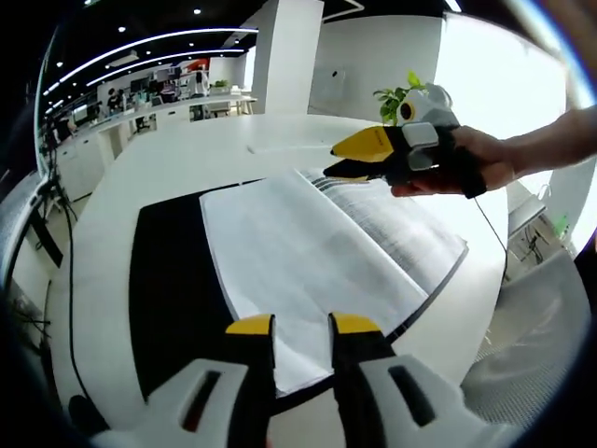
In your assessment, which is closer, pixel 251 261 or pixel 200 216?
pixel 251 261

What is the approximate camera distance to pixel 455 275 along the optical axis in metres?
0.215

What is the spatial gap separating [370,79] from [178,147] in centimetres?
289.0

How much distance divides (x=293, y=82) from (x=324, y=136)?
243.0 centimetres

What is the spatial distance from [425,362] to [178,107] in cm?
247.2

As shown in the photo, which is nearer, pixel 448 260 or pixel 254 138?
pixel 448 260

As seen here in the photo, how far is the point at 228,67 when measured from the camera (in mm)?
4722

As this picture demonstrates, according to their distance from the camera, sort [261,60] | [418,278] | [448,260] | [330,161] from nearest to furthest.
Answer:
[418,278] < [448,260] < [330,161] < [261,60]

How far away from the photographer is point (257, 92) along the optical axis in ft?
7.905

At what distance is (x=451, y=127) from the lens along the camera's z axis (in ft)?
0.495

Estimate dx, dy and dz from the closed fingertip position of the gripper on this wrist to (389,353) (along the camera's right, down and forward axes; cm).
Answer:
(3.3, -0.5, -5.2)

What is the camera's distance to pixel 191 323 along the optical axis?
0.459ft

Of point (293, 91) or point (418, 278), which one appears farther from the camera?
point (293, 91)

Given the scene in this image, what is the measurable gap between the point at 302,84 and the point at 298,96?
213 millimetres

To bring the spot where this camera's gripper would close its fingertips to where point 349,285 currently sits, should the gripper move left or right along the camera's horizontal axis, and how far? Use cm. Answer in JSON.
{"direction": "right", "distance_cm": 4.5}

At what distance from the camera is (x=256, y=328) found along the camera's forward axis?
8.6 centimetres

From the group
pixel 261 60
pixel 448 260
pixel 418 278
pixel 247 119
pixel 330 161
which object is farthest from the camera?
pixel 261 60

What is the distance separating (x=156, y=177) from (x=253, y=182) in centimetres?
22.6

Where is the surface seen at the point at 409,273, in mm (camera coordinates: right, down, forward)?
(127, 60, 204)

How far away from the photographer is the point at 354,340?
0.249 ft

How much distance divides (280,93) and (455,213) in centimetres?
280.0

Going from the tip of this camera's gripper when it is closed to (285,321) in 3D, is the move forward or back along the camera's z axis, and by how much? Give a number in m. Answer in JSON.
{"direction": "forward", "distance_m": 0.041}

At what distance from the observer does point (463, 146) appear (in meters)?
0.147

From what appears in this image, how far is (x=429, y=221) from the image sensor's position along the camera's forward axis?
294 mm

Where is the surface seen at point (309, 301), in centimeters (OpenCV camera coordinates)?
(0.7, 7.2, 17.4)

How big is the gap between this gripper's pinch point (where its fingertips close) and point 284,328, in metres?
0.051

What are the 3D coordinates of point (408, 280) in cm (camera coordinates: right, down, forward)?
(12.2, 6.5, 19.7)
